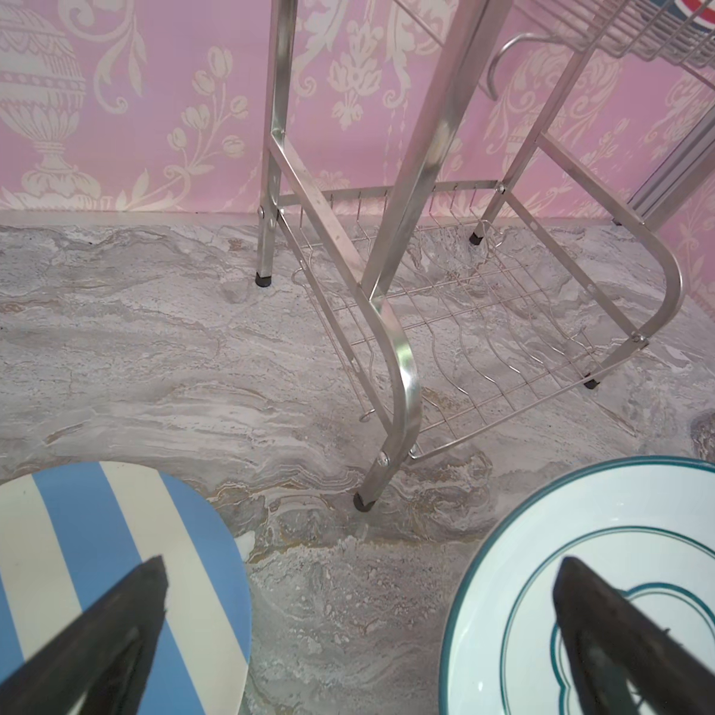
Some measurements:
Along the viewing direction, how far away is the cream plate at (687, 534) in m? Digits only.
0.188
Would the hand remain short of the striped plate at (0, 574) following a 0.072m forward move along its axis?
Yes
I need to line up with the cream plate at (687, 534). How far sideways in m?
0.156 to the right
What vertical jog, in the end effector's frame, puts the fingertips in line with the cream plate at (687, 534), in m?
0.069 down
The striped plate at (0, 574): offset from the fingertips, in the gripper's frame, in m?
0.206 to the left / 0.125 down / 0.095 forward
